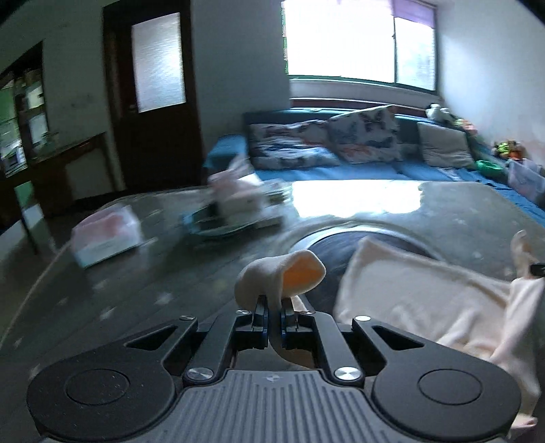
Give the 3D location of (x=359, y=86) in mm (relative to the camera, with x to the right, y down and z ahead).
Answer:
(933, -1696, 2304)

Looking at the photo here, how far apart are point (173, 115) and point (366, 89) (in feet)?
6.692

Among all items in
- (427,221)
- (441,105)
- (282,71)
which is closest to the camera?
(427,221)

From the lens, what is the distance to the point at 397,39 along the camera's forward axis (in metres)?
2.063

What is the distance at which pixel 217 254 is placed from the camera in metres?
0.384

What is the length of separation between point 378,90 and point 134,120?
8.541 feet

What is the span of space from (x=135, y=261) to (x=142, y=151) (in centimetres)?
223.8

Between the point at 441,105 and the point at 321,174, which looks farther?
the point at 441,105

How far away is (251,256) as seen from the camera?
374mm

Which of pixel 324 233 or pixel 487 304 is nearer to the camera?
pixel 487 304

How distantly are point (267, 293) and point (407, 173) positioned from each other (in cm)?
188.3

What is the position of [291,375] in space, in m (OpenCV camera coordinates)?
(0.004, 0.036, 0.061)

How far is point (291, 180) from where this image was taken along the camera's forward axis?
150.3 centimetres

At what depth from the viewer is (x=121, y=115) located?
1.863 meters

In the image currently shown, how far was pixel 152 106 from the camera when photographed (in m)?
2.039

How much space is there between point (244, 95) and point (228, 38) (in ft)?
1.792

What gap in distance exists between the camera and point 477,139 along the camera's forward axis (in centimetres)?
185.0

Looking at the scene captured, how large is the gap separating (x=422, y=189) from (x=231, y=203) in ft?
1.610

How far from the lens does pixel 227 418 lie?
0.045 metres

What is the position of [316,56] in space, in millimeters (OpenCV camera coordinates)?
(464, -2047, 2241)

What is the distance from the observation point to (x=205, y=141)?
2.005 metres

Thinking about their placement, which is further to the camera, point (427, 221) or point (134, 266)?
point (427, 221)

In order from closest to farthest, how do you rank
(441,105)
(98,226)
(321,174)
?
(98,226), (321,174), (441,105)
